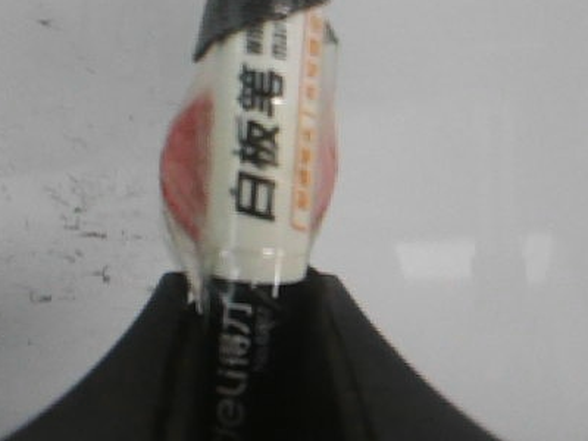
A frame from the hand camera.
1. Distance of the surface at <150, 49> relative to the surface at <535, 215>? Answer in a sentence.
As the crow flies, the surface at <535, 215> to the surface at <150, 49> is 5.5 inches.
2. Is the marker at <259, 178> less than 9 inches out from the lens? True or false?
True.
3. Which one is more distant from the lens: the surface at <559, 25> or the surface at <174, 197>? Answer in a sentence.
Looking at the surface at <559, 25> and the surface at <174, 197>, the one further back is the surface at <559, 25>.
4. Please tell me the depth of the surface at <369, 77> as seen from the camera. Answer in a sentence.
In this image, the depth of the surface at <369, 77> is roughly 8.6 inches.
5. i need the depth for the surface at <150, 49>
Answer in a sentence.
Along the camera's viewing axis, the surface at <150, 49> is 8.1 inches out.
